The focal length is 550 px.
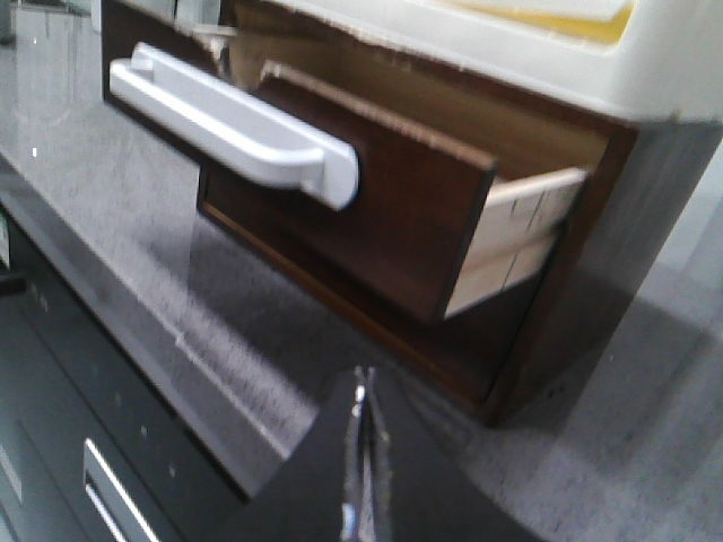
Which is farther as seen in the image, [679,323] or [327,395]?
[679,323]

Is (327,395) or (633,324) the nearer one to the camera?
(327,395)

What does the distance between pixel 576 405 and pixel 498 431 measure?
83 millimetres

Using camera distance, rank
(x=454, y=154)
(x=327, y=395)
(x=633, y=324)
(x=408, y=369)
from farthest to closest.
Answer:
(x=633, y=324), (x=408, y=369), (x=327, y=395), (x=454, y=154)

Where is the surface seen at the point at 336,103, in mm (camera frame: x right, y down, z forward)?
(-14, -72, 256)

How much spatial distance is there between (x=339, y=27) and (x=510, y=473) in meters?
0.309

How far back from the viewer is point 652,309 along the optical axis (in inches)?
23.58

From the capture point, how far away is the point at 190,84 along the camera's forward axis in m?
0.314

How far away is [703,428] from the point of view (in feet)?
1.398

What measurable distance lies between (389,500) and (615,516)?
1.033 ft

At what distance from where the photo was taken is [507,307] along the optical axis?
33.4cm

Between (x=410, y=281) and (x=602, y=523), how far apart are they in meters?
0.194

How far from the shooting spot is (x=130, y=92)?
0.999 ft

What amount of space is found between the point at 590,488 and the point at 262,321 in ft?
0.802

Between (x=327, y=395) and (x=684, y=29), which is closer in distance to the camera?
(x=684, y=29)

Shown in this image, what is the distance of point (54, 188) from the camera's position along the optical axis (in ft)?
1.719

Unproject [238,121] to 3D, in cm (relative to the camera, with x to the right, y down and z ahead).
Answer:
(-6.7, -7.3, 29.3)

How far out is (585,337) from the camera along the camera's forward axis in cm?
44.0

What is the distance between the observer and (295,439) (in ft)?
1.046

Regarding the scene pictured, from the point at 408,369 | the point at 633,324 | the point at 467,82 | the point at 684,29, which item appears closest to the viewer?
the point at 684,29

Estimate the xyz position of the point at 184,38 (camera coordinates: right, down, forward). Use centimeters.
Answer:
(-10.3, -12.6, 31.8)

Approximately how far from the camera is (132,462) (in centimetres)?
49.5

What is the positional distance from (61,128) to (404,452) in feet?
2.319
